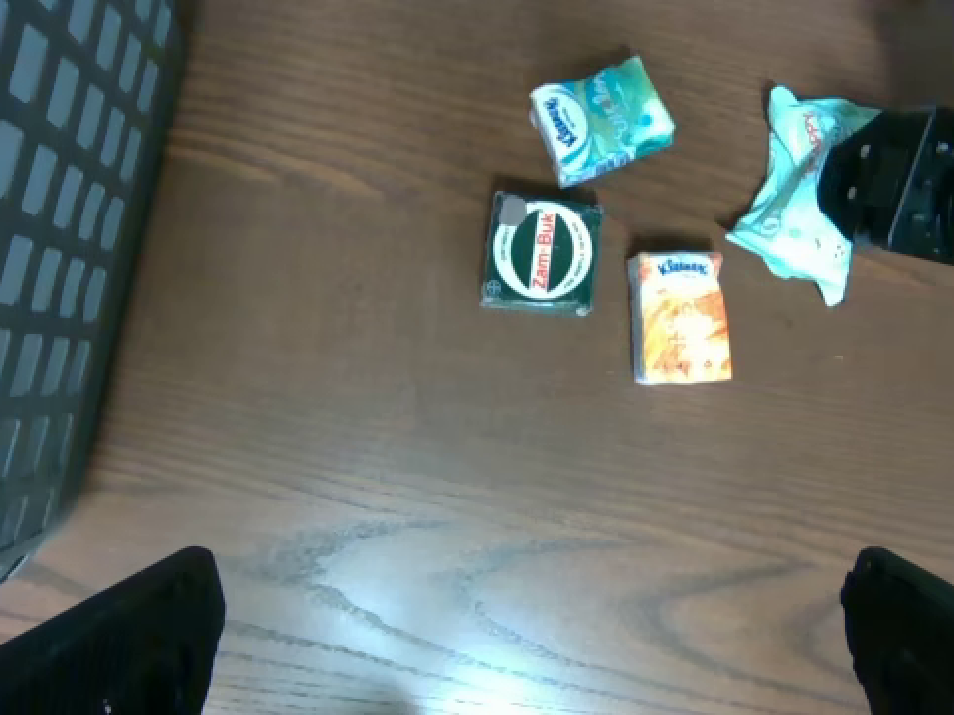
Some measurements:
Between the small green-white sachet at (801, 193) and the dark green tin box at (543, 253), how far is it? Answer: About 0.160 m
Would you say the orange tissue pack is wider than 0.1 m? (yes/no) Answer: No
